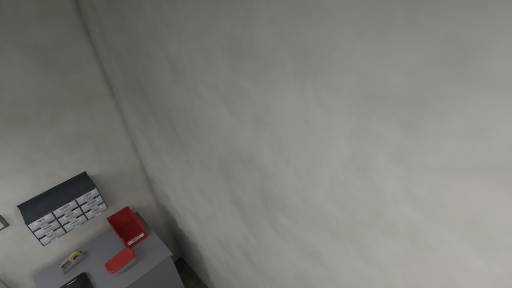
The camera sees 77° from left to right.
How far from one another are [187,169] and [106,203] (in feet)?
3.07

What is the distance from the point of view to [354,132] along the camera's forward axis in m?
0.63

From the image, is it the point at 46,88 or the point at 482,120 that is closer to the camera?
the point at 482,120

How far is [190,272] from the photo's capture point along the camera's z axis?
2.81 m

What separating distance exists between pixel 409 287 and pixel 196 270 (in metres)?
2.18

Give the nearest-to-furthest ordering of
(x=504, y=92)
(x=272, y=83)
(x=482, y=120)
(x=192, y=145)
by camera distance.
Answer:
(x=504, y=92)
(x=482, y=120)
(x=272, y=83)
(x=192, y=145)

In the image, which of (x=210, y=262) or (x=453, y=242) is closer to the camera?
(x=453, y=242)

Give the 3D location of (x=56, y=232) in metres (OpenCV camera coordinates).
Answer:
(-1.124, 0.499, 1.808)

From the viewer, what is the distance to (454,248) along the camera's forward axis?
581 millimetres

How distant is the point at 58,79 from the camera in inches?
65.25

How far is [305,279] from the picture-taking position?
1122mm

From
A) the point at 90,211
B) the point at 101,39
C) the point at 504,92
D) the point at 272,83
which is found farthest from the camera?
the point at 90,211

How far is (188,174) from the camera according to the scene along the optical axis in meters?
1.55

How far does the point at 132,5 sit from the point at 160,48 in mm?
180

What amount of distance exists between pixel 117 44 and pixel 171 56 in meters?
0.51

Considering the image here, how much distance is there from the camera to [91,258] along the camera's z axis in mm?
2020

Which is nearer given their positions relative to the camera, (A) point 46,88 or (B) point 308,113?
(B) point 308,113

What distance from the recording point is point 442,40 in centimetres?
43.2

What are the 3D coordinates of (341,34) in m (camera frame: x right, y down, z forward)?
(0.145, -0.186, 0.545)

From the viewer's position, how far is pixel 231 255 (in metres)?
1.66

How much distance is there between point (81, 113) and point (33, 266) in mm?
1005

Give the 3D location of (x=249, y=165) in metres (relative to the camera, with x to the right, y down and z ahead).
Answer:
(-0.021, 0.069, 1.029)

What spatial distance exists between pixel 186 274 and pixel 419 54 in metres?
2.80
